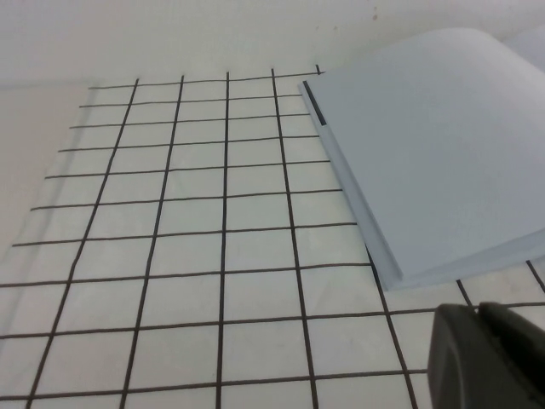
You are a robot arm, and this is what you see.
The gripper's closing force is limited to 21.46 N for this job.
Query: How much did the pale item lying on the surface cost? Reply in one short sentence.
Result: The photo can't tell me what it cost.
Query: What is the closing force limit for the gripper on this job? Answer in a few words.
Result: 21.46 N
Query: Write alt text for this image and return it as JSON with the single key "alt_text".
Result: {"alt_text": "A pale, flat, sheet-like item resting on a white surface marked with a grid of dark lines, with a dark object at the lower right edge."}
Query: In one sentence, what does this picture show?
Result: A white surface with a grid of dark lines has a pale, bluish-grey sheet-like item on its right side, and a dark object shows in the bottom right corner.
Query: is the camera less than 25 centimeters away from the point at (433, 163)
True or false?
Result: false
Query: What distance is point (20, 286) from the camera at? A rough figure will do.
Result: Point (20, 286) sits about 35 centimeters away.
